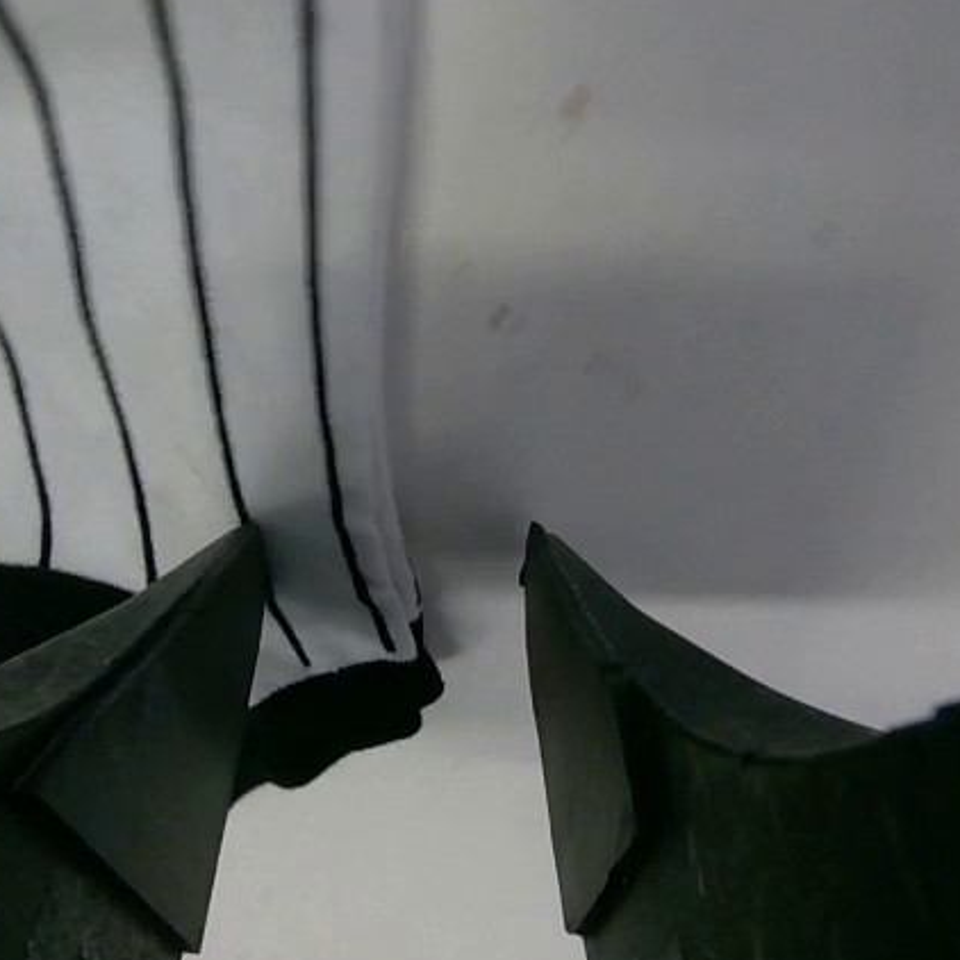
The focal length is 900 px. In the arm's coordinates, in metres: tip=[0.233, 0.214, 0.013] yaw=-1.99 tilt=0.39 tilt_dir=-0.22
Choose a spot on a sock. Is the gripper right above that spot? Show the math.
Sock: at (98, 142)
Where the gripper would land: (393, 545)
Gap right in the image ≈ -0.041 m
Gap up in the image ≈ 0.065 m
Image right, in the arm's axes = (cos(yaw), sin(yaw)) = (cos(-1.99), sin(-1.99)) = (-0.407, -0.913)
Image up, in the arm's axes = (-sin(yaw), cos(yaw)) = (0.913, -0.407)
Move = gap right * image right + gap up * image up = -0.041 * (-0.407, -0.913) + 0.065 * (0.913, -0.407) = (0.076, 0.011) m
Target = tip + move = (0.233, 0.214) + (0.076, 0.011) = (0.309, 0.225) m
Length of the move = sqrt(0.076^2 + 0.011^2) = 0.077 m
Lined up (within 0.02 m)? 0.077 >= 0.02, so no
